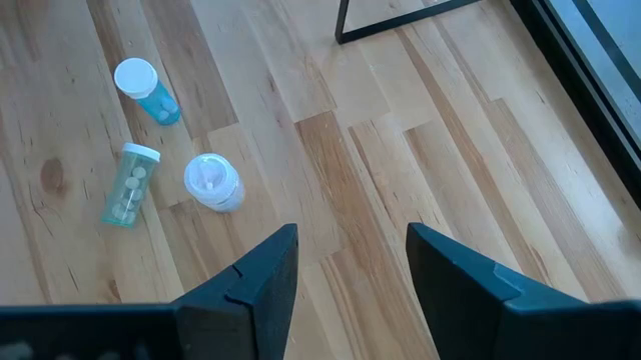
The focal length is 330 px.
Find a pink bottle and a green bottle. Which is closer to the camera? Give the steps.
Pink bottle: at (213, 184), depth: about 21.4 cm
Green bottle: at (127, 187), depth: about 25.3 cm
Compare the depths: 21.4 < 25.3
Closer: pink bottle
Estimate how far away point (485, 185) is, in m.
0.300
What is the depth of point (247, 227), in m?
0.267
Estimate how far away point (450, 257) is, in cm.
7.8
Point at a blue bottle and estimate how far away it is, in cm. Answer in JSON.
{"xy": [150, 92], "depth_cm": 22.7}
